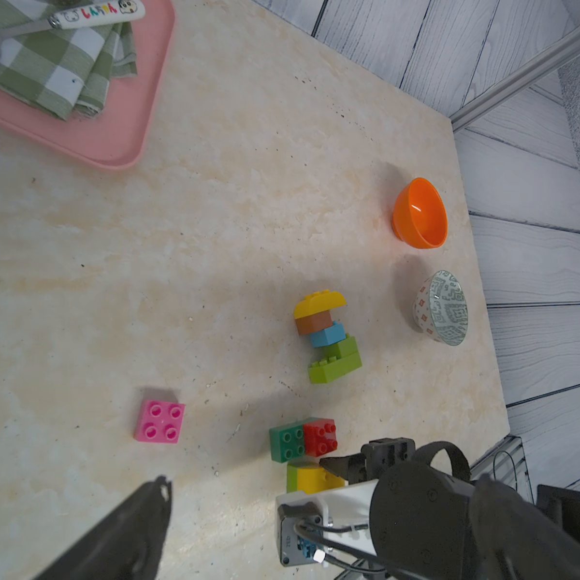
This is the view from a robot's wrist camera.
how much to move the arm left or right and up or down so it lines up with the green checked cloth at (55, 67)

About 21.1 cm left and 13.2 cm up.

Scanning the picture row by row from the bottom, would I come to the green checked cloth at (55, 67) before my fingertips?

No.

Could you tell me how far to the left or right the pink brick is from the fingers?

Roughly 12.8 cm left.

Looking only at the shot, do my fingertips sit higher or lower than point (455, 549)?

In the shot, the fingertips appear higher than point (455, 549).

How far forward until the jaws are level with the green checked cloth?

25.7 cm ahead.

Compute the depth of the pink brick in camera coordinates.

The depth is 27.5 cm.

